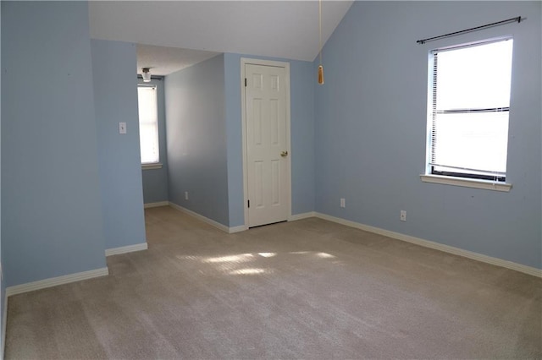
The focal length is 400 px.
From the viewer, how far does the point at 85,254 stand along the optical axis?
3451 mm

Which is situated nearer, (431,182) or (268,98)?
(431,182)

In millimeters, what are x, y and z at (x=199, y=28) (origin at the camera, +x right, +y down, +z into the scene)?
(-740, -1572, 4152)

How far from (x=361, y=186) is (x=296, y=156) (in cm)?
99

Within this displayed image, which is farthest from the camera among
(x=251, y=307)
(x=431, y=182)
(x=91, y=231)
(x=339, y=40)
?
(x=339, y=40)

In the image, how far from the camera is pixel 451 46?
3.80 metres

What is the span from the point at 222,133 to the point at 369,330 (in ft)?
10.0

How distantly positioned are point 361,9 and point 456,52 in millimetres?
1316

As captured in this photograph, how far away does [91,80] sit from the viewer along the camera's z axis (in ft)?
11.0

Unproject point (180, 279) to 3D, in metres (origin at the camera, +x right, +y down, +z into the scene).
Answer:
(-0.77, 0.85, 3.45)

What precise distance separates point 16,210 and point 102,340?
4.56ft

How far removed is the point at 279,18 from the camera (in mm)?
4395

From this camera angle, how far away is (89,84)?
11.0ft

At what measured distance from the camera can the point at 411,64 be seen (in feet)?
13.7

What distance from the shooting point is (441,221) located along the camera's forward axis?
405 centimetres

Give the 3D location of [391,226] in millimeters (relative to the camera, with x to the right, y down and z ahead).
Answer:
(1371, 524, 4562)

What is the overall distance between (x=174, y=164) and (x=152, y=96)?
1153mm

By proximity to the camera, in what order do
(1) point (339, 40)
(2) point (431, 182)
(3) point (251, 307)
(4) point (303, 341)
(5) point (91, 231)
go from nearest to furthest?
(4) point (303, 341), (3) point (251, 307), (5) point (91, 231), (2) point (431, 182), (1) point (339, 40)

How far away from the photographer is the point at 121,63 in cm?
409

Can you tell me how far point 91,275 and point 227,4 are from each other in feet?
9.30

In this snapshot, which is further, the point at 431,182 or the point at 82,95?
the point at 431,182

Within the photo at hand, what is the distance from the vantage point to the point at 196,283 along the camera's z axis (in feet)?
11.0

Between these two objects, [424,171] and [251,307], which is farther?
[424,171]
